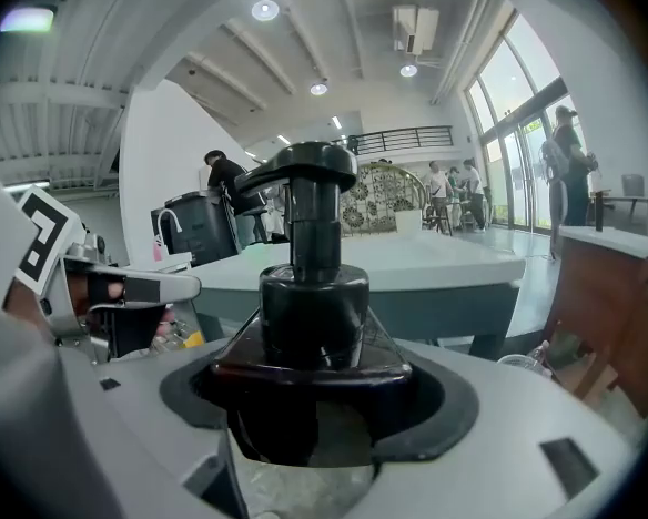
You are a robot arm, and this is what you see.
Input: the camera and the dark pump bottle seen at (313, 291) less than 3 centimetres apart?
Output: No.
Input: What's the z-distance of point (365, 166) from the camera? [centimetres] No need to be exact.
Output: 57
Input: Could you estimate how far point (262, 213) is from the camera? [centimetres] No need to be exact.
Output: 129
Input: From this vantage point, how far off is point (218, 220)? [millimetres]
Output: 1426
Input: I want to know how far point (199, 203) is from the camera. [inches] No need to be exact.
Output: 50
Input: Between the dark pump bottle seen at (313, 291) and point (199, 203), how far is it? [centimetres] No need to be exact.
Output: 175
